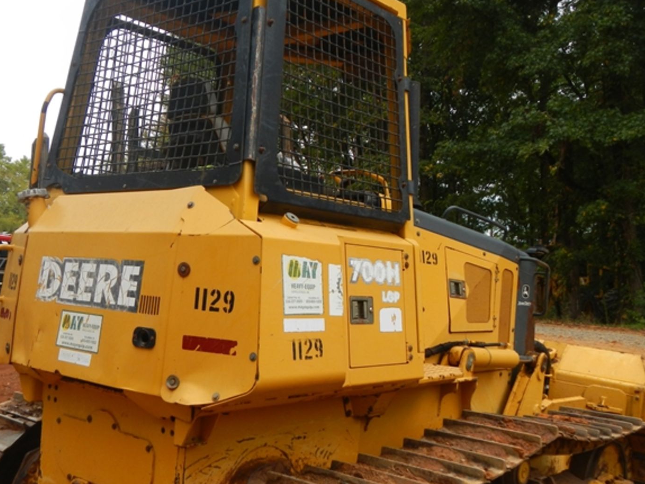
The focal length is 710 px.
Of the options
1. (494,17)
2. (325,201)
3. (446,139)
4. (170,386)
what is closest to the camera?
(170,386)

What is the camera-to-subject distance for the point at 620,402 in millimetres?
5623

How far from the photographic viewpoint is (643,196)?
17866 millimetres

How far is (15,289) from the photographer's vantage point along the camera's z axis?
303 cm

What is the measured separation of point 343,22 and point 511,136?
15659 mm

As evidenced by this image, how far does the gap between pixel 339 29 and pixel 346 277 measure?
1163mm

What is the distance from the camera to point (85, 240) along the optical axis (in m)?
2.73

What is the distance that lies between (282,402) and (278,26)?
55.3 inches

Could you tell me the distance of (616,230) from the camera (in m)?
19.4

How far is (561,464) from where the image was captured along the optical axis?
396 centimetres

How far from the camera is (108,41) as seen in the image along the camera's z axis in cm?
330

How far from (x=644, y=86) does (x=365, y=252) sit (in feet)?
59.8

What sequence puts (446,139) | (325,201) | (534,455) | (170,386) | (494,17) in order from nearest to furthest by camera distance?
(170,386)
(325,201)
(534,455)
(494,17)
(446,139)

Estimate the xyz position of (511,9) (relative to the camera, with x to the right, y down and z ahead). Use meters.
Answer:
(4.89, -6.00, 18.81)

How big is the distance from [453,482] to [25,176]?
7919cm

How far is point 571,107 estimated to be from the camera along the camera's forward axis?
662 inches

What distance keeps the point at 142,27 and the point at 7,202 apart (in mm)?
72283

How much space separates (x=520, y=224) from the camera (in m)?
23.7

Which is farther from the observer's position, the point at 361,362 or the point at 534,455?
the point at 534,455

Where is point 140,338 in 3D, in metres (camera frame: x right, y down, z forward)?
(-0.63, 0.34, 2.46)

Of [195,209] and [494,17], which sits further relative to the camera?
[494,17]

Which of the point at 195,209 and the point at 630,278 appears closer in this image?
the point at 195,209

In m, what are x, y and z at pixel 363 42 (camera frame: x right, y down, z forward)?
(0.18, -0.90, 3.29)
